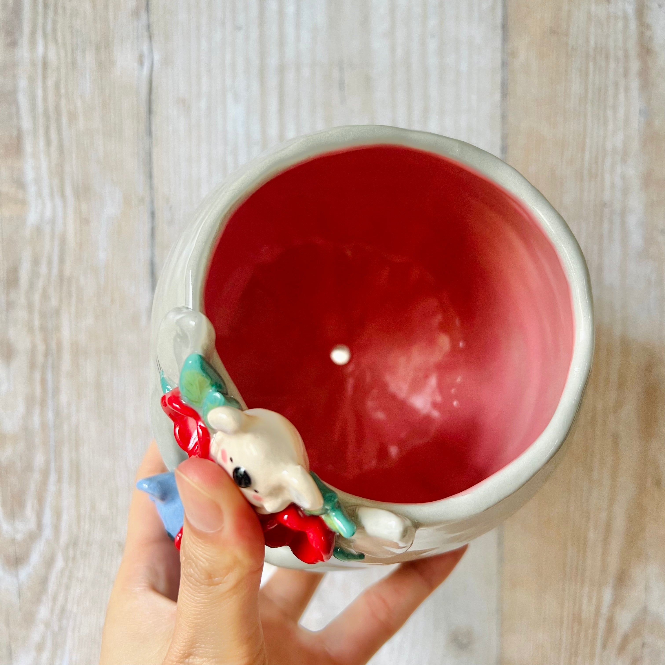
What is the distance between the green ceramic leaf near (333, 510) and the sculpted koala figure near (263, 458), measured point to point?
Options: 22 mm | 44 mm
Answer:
22 mm
